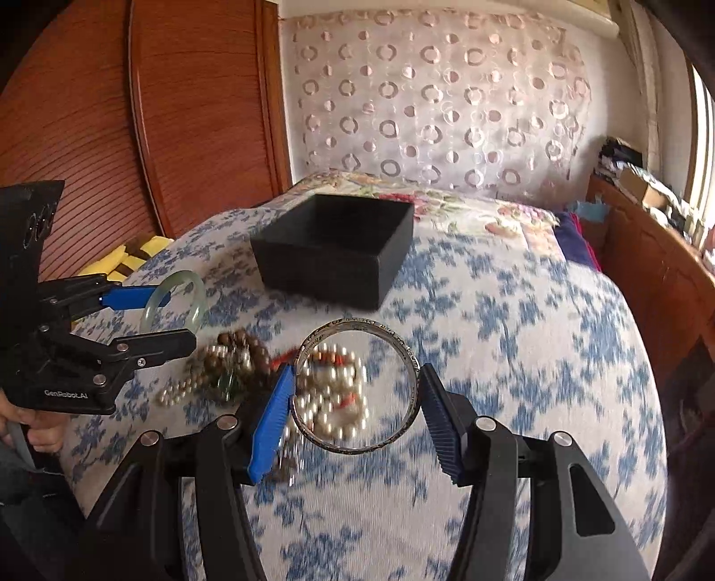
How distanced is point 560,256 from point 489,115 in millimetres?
1304

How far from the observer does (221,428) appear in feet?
0.236

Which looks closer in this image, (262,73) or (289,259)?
(289,259)

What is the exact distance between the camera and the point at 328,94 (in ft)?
5.665

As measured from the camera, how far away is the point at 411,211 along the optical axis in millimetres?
276

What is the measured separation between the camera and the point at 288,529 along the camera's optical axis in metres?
0.110

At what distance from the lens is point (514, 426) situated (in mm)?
149

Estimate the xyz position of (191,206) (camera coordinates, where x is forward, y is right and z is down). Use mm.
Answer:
(893, -642, -371)

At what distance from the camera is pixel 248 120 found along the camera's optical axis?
3.326ft

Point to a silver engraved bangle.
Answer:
(408,354)

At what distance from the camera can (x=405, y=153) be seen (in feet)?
6.147

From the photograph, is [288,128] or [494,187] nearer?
[494,187]

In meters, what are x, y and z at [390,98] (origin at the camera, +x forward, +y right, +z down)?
(1.624, 0.253, -1.498)

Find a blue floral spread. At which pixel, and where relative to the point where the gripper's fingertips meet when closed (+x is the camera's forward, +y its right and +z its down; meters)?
(536, 339), offset (0.073, 0.157, -0.003)

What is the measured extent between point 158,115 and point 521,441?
3.704 feet

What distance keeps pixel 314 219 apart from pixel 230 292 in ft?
0.443

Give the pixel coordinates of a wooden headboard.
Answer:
(134, 133)

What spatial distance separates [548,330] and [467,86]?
2.007 m

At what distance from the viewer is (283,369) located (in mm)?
112

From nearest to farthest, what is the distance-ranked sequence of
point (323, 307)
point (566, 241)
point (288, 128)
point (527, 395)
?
point (527, 395)
point (323, 307)
point (566, 241)
point (288, 128)
